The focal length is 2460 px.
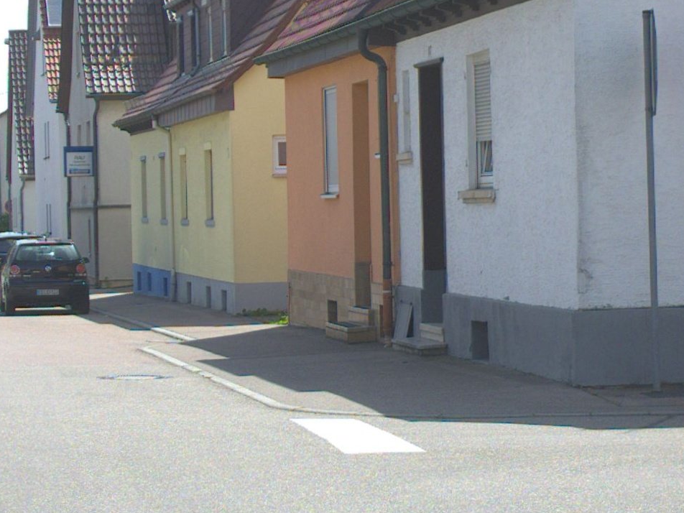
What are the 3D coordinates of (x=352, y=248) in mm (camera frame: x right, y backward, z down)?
(142, -32433, -100)

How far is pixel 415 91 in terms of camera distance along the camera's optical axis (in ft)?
93.3

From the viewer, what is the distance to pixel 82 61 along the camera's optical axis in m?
78.7

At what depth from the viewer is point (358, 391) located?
22309 mm

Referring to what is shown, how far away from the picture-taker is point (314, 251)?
4148cm

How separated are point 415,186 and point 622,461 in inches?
527

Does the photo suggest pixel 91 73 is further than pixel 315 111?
Yes

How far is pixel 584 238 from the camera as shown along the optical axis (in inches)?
860

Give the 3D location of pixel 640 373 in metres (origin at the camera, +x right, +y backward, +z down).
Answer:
(2.59, -21.42, 1.01)

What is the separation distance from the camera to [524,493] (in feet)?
45.4

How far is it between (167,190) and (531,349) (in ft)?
104

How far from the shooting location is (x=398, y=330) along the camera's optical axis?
97.1ft

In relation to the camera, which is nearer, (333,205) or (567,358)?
(567,358)

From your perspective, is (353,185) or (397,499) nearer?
(397,499)

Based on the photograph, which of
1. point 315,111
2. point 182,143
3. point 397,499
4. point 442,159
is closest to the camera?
point 397,499

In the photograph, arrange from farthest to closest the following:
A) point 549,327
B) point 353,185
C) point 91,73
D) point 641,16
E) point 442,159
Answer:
point 91,73
point 353,185
point 442,159
point 549,327
point 641,16

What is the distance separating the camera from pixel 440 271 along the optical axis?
27.6 metres

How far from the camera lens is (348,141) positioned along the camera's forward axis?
32.8m

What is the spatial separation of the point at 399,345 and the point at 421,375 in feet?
16.8

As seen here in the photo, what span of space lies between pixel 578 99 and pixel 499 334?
3939mm

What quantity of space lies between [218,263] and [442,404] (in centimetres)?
2573

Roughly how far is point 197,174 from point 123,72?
15.9 m

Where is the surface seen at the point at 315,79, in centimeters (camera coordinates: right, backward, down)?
(-38, -3506, -251)
